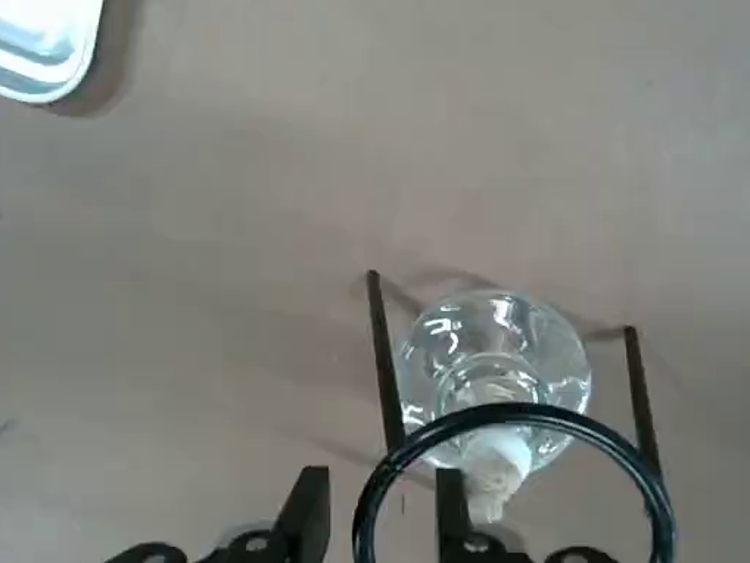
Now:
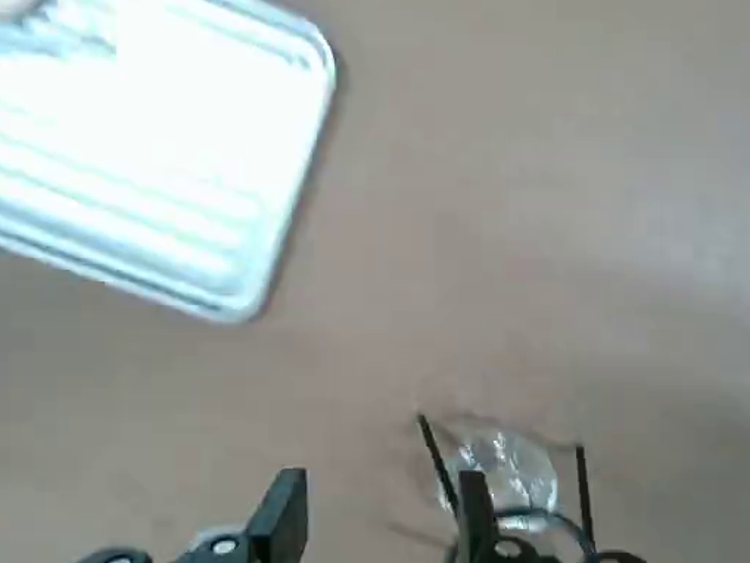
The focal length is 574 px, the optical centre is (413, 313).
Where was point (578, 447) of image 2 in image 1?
[627, 327]
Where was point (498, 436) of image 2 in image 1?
[498, 305]
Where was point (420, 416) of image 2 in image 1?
[371, 272]
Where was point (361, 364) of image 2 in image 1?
[273, 183]
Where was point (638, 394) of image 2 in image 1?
[735, 235]
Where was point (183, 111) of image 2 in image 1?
out of view
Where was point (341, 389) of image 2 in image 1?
[243, 226]
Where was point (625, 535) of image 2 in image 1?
[696, 465]
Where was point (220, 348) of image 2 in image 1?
[49, 158]
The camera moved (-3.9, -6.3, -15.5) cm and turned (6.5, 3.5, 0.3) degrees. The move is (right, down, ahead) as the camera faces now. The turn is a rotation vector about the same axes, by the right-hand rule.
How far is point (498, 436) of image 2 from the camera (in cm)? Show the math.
Same point in image 1: (498, 305)
Lens distortion: small
Without the rotation = (498, 305) rotated by (-6.5, -3.5, -0.3) degrees = (463, 370)
Parallax in y = 370 - 436 = -66 px
Pixels from centre = 370 - 313 = 57 px
Depth = (focal length * move down - pixels from centre * move ahead) / parallax = (574 * (-6.3) - 57 * (-15.5)) / (-66) = (-3616.2 - (-883.5)) / (-66) = -2732.7 / (-66) = 41.4 cm
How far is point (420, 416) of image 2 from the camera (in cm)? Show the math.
Same point in image 1: (371, 272)
Lens distortion: small
Without the rotation = (371, 272) rotated by (-6.5, -3.5, -0.3) degrees = (336, 337)
Parallax in x = 336 - 420 = -84 px
Pixels from centre = 336 - 413 = -77 px
Depth = (focal length * move right - pixels from centre * move ahead) / parallax = (574 * (-3.9) - (-77) * (-15.5)) / (-84) = (-2238.6 - 1193.5) / (-84) = -3432.1 / (-84) = 40.9 cm
